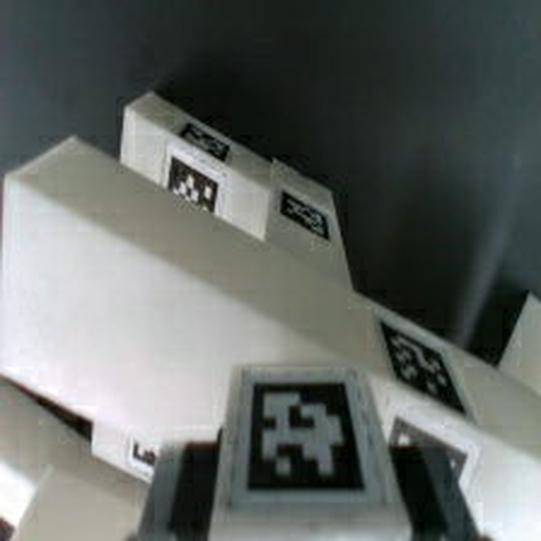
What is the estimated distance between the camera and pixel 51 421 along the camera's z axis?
0.196 meters

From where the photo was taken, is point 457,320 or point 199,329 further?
point 457,320

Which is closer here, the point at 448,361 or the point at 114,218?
the point at 114,218

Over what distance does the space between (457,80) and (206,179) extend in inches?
4.61

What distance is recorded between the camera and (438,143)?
18.1 centimetres

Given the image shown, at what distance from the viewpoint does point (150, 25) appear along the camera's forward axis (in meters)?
0.172

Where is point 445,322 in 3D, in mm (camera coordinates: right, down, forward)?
(88, 16, 198)

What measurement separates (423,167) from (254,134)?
0.081m

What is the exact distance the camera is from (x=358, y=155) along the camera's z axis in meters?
0.183

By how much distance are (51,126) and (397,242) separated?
6.68 inches

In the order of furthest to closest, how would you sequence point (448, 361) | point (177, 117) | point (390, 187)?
point (390, 187)
point (177, 117)
point (448, 361)

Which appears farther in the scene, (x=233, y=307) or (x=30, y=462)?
(x=30, y=462)

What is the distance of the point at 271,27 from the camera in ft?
0.565

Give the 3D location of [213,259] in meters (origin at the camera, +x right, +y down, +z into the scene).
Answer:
(-0.015, -0.001, 0.093)

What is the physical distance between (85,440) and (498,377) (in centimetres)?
18.3

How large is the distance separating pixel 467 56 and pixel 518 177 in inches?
1.68

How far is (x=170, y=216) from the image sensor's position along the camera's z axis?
98 millimetres

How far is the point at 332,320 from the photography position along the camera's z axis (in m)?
0.098

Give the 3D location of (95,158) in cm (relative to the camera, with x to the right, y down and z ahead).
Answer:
(-4.9, -1.7, 10.4)

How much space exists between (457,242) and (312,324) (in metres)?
0.128

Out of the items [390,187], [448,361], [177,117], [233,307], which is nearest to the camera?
[233,307]

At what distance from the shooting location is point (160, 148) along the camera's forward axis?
5.80 inches

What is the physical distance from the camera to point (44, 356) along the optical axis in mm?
89
